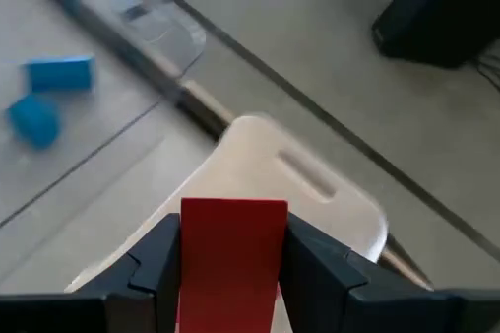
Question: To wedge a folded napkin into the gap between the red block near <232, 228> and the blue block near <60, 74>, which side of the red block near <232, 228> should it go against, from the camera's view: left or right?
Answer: left

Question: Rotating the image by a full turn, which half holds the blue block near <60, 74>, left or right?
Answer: left

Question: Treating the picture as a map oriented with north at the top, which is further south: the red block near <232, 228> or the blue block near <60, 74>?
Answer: the red block

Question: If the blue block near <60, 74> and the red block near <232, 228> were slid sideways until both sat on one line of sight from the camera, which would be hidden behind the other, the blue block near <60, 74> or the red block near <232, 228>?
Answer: the blue block

